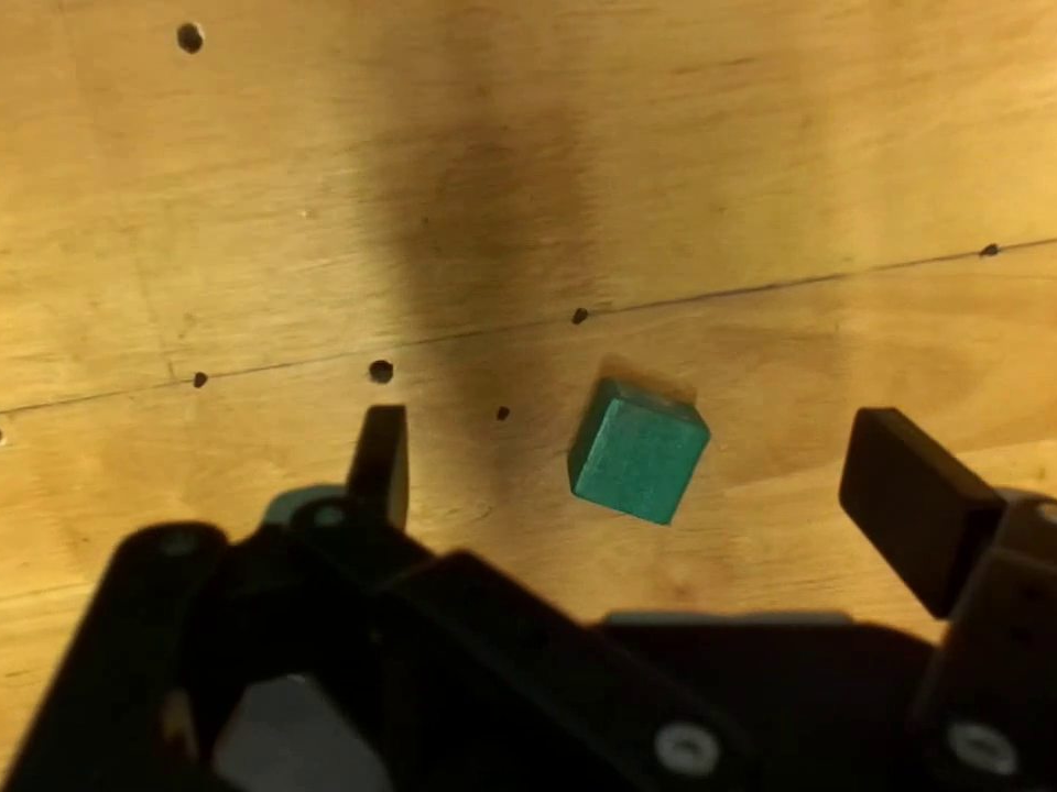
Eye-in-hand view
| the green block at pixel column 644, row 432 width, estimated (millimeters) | 44 |
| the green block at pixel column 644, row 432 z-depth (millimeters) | 291 |
